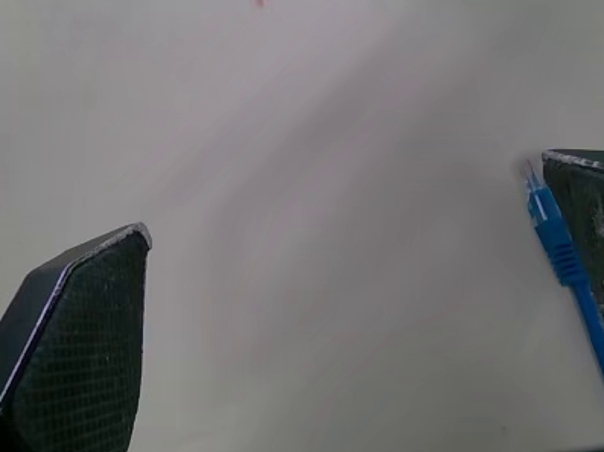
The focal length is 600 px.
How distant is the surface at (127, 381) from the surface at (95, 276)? 17 mm
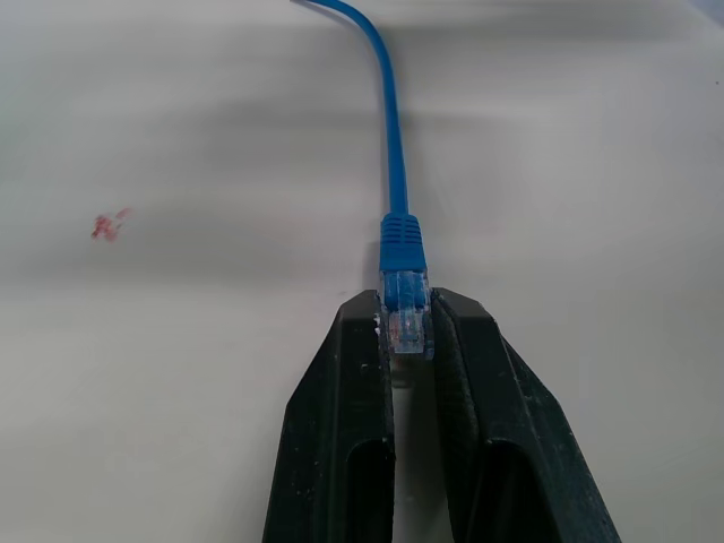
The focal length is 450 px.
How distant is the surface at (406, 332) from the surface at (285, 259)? 40 mm
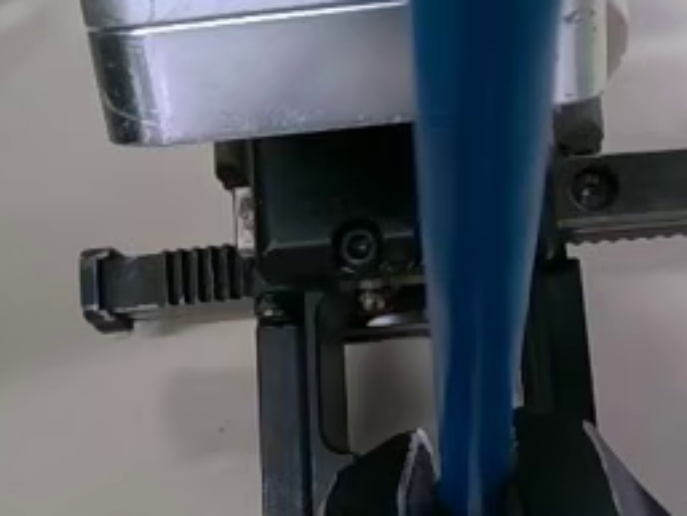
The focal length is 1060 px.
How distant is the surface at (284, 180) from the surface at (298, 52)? 35 mm
